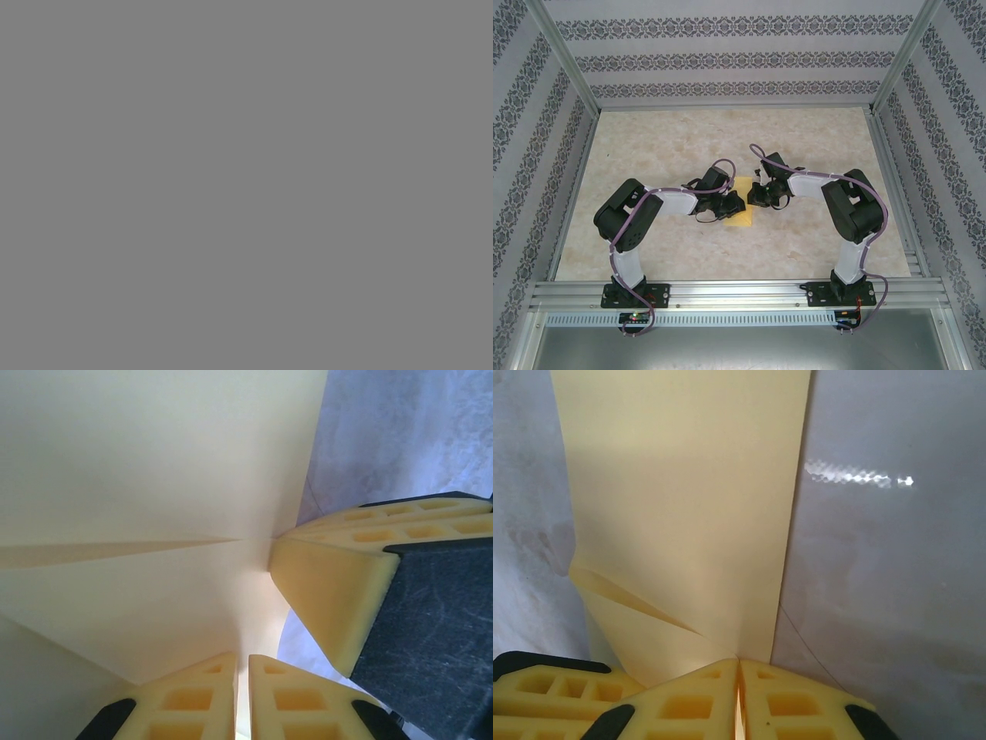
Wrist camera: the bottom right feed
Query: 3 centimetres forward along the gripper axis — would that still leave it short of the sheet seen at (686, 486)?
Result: nope
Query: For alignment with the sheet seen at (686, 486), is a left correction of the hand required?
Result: yep
